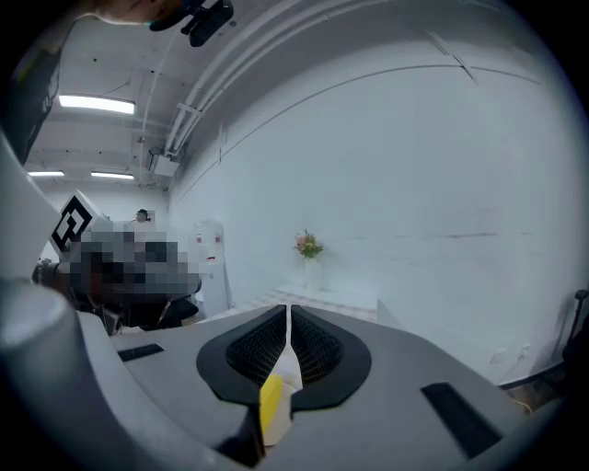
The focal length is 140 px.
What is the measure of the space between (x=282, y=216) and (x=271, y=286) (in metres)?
0.530

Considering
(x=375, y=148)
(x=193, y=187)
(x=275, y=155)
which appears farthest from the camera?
(x=193, y=187)

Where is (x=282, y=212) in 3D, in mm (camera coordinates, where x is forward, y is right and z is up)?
(915, -58, 143)

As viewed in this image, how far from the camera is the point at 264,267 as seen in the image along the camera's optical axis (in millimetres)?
1041

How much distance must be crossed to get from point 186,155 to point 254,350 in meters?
3.487

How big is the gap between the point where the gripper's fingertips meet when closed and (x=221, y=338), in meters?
0.056

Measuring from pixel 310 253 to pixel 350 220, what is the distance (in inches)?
10.58

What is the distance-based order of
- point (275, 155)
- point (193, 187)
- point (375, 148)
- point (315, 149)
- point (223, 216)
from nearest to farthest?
1. point (375, 148)
2. point (315, 149)
3. point (275, 155)
4. point (223, 216)
5. point (193, 187)

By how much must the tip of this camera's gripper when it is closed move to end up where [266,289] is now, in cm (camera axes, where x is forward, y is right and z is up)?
(93.4, -19.1, -38.3)

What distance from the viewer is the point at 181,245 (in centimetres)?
245.5

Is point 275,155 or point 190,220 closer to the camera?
point 275,155

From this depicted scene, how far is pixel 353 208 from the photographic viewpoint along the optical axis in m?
0.660

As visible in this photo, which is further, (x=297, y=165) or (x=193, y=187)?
(x=193, y=187)

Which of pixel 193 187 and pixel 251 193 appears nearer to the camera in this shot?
pixel 251 193

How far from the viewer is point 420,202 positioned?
475 mm

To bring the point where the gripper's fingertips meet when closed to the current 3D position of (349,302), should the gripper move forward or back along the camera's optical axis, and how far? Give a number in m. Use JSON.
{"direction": "forward", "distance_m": 0.489}

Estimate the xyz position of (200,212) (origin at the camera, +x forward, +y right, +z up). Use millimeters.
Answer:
(1756, -1292, 293)

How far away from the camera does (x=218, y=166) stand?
4.714 ft

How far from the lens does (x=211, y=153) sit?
1565 millimetres

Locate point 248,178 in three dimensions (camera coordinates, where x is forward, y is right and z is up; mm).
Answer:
(1117, -373, 476)

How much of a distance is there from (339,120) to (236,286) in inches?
61.43

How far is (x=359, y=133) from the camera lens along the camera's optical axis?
1.964 ft

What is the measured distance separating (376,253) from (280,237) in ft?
1.948

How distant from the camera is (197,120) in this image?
48.82 inches

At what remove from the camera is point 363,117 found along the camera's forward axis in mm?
571

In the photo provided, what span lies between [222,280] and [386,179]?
5.310ft

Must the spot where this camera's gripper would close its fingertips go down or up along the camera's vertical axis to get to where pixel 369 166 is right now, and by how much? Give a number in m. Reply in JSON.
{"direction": "up", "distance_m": 0.386}
